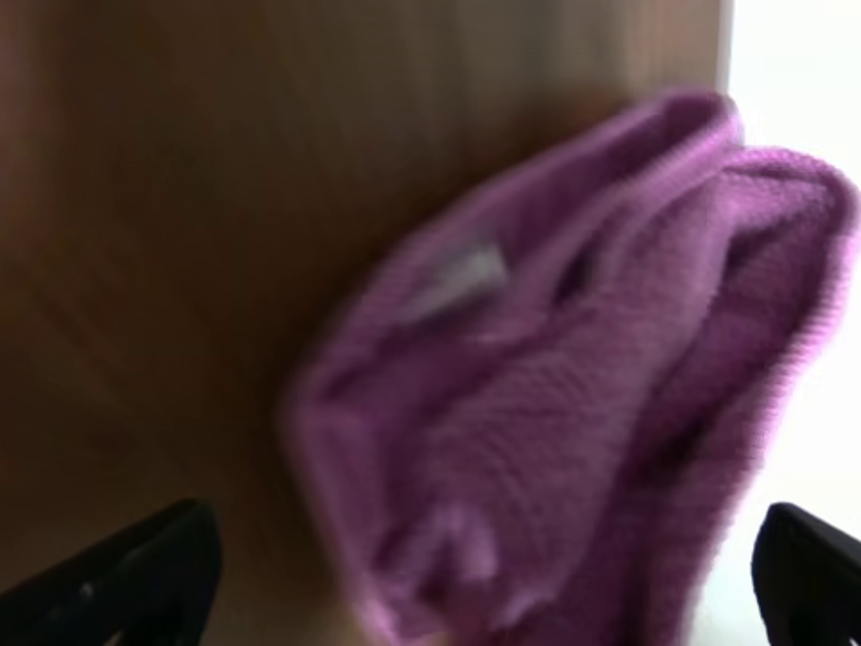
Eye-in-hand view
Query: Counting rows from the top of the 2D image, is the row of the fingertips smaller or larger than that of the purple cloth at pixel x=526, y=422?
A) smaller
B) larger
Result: B
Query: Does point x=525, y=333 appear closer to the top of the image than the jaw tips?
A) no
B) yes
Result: B
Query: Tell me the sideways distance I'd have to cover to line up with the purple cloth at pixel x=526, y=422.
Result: Right by 1.1 cm
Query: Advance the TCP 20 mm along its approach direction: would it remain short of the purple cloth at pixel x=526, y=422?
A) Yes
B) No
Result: A
